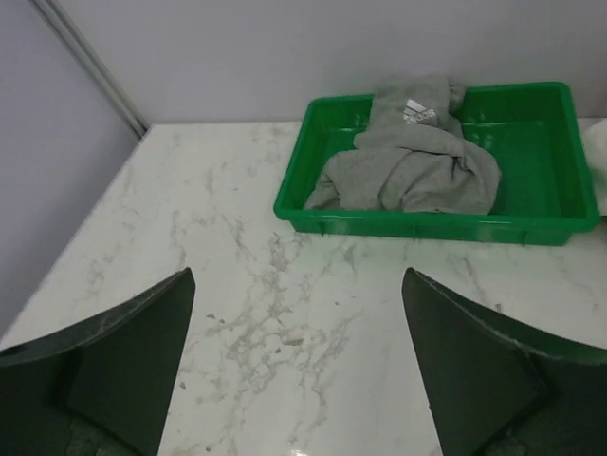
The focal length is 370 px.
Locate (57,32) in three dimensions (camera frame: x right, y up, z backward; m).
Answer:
(-0.440, 0.353, -0.661)

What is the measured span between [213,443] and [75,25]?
72.8cm

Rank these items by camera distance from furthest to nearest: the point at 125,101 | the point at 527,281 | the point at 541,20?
the point at 125,101
the point at 541,20
the point at 527,281

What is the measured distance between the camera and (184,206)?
0.645m

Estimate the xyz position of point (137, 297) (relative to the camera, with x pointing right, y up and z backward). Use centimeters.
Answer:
(-5.1, -2.1, -11.5)

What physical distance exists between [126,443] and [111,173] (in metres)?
0.816

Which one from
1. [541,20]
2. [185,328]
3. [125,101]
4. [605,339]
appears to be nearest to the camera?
[185,328]

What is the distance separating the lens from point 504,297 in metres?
0.417

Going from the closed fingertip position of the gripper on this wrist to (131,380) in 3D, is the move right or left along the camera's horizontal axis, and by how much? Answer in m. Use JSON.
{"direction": "left", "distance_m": 0.042}

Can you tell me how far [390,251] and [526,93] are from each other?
11.76 inches

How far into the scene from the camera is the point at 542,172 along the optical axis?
493 mm

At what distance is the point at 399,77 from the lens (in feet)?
1.873

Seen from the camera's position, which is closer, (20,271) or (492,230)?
(492,230)

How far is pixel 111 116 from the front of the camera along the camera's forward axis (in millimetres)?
785

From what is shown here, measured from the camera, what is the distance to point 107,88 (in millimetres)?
749

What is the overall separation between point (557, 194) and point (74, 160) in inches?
32.13

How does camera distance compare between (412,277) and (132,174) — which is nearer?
(412,277)

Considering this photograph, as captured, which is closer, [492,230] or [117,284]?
[492,230]

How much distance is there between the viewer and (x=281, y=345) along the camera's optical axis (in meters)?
0.454

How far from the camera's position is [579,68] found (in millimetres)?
487

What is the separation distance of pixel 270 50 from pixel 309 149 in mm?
172

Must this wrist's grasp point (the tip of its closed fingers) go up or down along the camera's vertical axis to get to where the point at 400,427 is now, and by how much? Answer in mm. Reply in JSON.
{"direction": "down", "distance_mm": 179}

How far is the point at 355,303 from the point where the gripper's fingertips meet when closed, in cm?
32.6

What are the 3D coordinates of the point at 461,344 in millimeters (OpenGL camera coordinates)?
(42, -30, -96)

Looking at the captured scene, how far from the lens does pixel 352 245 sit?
509 millimetres

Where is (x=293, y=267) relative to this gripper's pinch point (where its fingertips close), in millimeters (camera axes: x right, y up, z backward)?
(-10, -32, -366)

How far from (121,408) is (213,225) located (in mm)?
520
